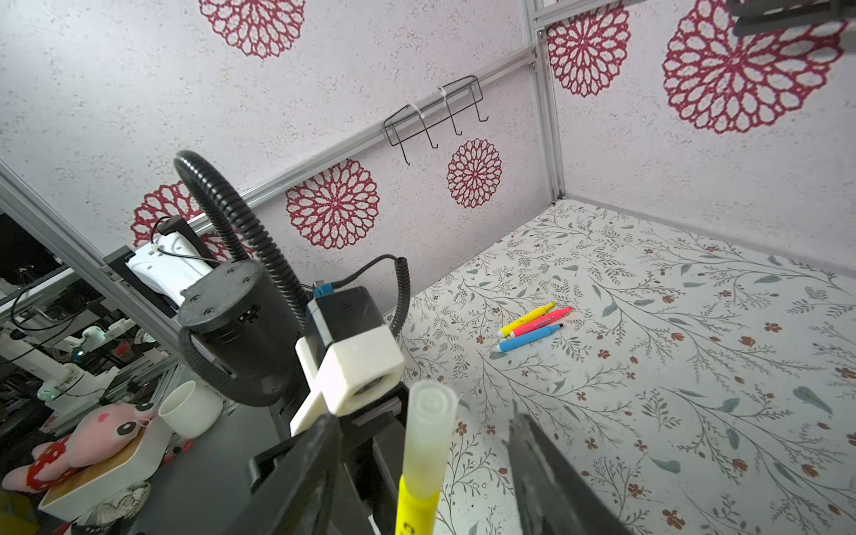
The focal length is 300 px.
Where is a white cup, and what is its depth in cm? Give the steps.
Pixel: (190, 410)
Opposite edges: (173, 391), (210, 427)
Span in pixels = sqrt((210 - 173)**2 + (427 - 391)**2) = 52 px
Physical span ~ 11.6 cm
Depth = focal length * physical span / span in pixels = 300 * 11.6 / 52 = 66.9 cm
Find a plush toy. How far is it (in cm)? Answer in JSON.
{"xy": [88, 440], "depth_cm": 56.0}
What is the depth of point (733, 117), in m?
0.491
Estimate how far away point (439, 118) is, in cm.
68.8
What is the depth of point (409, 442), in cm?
9.7
